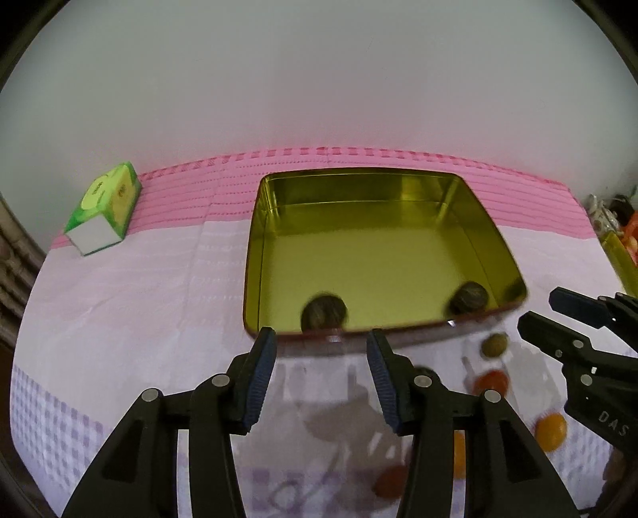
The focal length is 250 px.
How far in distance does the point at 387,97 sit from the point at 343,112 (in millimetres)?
70

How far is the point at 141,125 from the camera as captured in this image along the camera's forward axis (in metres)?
0.279

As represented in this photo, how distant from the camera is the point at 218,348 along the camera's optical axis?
189 millimetres

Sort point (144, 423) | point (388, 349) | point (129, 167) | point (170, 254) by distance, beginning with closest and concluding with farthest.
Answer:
1. point (144, 423)
2. point (388, 349)
3. point (170, 254)
4. point (129, 167)

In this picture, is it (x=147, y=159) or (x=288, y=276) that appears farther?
(x=147, y=159)

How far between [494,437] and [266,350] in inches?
3.67

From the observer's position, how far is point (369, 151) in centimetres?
35.2

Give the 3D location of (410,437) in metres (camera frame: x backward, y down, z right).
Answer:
(-0.146, 0.128, 0.068)

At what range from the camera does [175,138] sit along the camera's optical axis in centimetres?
31.6

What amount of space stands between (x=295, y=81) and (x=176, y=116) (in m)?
0.197

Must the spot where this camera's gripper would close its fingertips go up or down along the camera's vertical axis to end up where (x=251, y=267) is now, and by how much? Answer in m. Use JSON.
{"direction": "up", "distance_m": 0.036}

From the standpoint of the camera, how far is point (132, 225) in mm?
279

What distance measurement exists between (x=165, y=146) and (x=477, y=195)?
1.694 feet

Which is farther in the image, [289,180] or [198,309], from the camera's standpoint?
[289,180]

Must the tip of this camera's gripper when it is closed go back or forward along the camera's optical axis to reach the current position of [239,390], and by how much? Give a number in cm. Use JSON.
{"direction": "back", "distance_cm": 5.8}

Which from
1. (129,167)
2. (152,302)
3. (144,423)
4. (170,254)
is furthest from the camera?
(129,167)

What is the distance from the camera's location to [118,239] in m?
0.256

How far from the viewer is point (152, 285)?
0.728 ft

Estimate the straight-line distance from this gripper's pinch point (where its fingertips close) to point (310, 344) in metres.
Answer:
0.039

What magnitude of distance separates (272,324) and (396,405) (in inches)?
5.85

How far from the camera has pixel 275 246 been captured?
9.84 inches

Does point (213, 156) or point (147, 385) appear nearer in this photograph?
point (147, 385)

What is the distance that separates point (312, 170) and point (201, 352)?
210mm

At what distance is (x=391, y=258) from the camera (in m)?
0.242

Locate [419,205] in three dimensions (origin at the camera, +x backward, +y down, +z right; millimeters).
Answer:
(-285, -81, 123)

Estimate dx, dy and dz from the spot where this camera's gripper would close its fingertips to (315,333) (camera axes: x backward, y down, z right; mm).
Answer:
(-17, 4, -3)

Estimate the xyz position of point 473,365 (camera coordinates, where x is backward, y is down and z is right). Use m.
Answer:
(-0.175, 0.085, 0.135)
